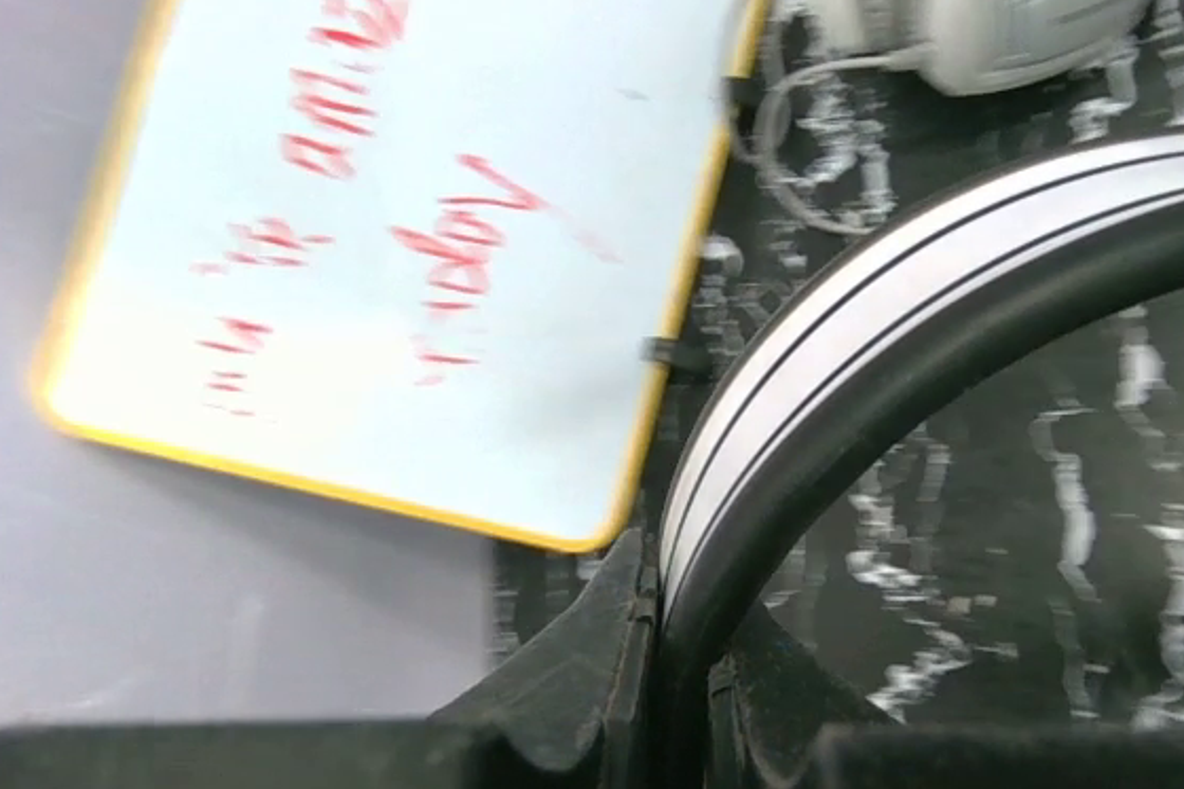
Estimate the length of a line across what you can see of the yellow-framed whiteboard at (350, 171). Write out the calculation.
Actual size ≈ 28.0 cm
Edge pixels: (116, 111), (693, 261)
Size in the image = √((693 - 116)² + (261 - 111)²) = 596 px
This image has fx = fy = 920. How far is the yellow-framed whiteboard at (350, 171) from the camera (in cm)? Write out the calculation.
Depth = focal length · actual size / size in the image = 920 · 28.0 / 596 = 43.2 cm
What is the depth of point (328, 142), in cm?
43.4
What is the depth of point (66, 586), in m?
0.39
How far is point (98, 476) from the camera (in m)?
0.41
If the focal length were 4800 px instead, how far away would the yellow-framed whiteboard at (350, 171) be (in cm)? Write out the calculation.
Depth = focal length · actual size / size in the image = 4800 · 28.0 / 596 = 225.5 cm
